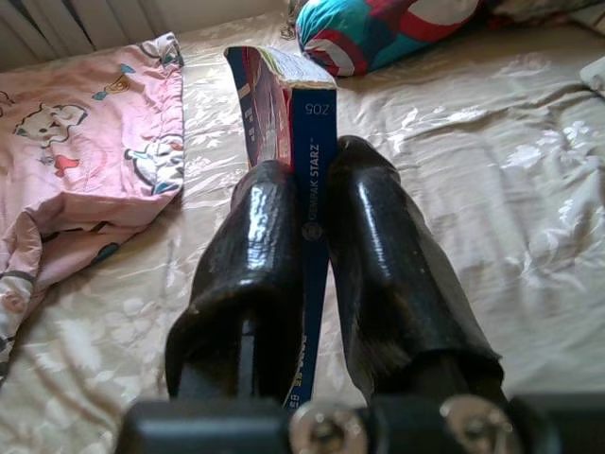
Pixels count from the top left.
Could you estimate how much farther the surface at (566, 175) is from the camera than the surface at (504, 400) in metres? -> 0.540
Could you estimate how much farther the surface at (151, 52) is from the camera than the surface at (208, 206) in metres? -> 0.370
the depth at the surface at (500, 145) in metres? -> 0.689
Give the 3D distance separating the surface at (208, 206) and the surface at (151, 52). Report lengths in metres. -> 0.633
